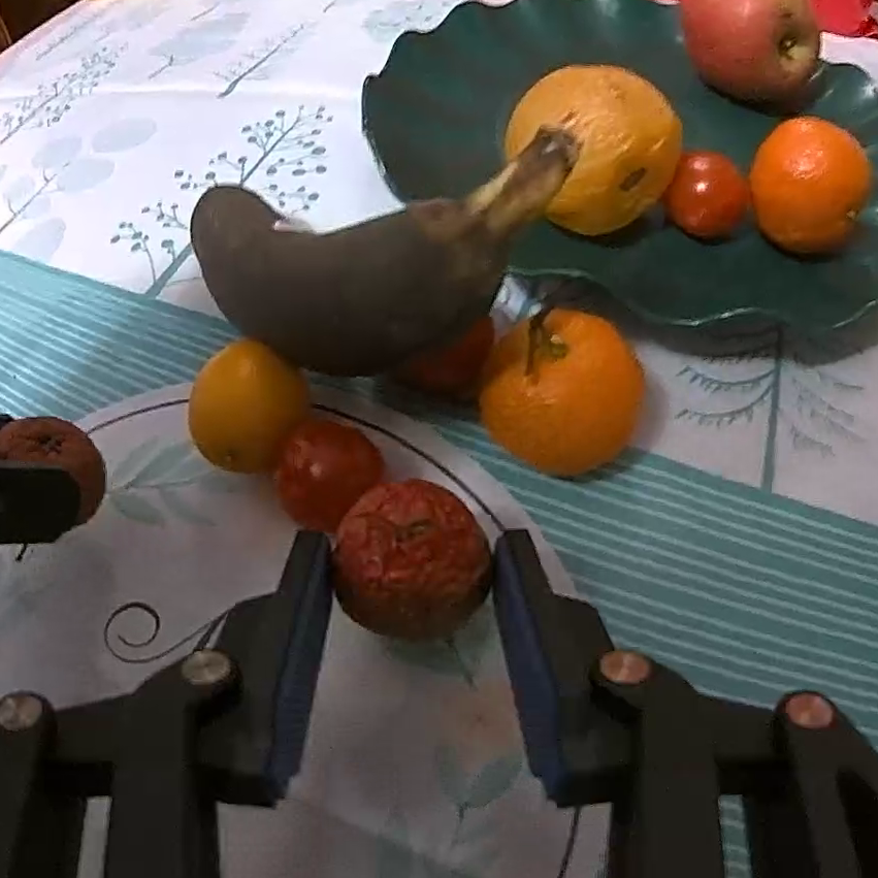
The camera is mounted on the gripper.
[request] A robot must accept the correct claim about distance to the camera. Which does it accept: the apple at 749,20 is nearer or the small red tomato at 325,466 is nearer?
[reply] the small red tomato is nearer
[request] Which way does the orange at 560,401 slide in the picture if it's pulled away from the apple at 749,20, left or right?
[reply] left
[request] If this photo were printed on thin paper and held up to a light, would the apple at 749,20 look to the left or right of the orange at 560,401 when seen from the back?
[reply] left
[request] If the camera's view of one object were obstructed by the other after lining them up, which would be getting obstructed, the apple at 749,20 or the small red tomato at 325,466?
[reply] the apple
